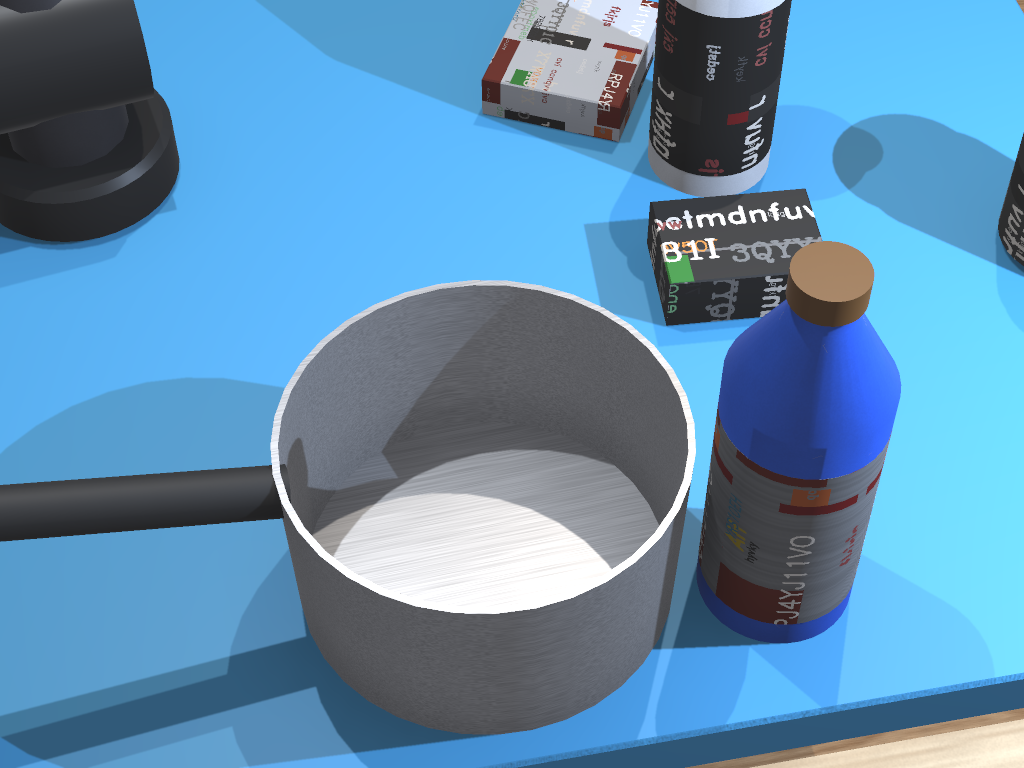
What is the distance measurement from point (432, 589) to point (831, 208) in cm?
31.2

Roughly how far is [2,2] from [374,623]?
1.185 feet

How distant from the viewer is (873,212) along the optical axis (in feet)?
3.058

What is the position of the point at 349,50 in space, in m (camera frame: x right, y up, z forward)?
(-0.092, 0.190, 1.018)

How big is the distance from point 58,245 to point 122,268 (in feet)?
0.127

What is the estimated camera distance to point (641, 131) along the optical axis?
97.3 cm

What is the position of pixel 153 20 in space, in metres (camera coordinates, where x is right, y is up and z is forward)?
(-0.207, 0.210, 1.036)

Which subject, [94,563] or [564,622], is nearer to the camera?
[564,622]

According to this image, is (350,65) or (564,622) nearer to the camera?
(564,622)

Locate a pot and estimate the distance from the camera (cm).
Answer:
[453, 502], 80.8 cm

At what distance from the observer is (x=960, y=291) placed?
896mm

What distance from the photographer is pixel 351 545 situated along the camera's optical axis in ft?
2.601

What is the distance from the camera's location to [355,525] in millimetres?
800

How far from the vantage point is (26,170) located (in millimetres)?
905

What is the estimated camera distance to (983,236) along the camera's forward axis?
921mm

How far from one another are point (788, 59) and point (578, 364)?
309mm

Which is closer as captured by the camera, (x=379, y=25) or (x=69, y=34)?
(x=69, y=34)

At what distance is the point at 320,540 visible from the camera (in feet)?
2.607
